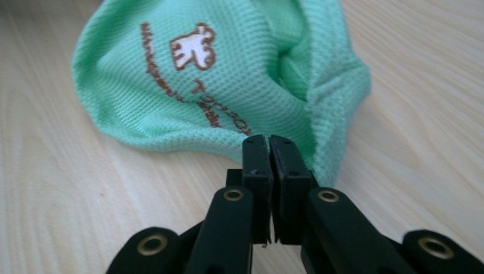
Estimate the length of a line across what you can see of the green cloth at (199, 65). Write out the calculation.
Real size ≈ 13.3 cm
Endpoints: (79, 41), (361, 99)
Size in the image = √((361 − 79)² + (99 − 41)²) = 288 px
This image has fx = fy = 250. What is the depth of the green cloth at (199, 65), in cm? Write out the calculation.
Depth = focal length × real size ÷ size in the image = 250 × 13.3 ÷ 288 = 11.5 cm
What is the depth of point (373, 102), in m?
0.148
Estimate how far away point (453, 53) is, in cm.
16.2
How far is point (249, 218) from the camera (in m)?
0.059
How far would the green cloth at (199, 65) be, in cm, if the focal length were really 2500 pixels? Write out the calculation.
Depth = focal length × real size ÷ size in the image = 2500 × 13.3 ÷ 288 = 115.5 cm
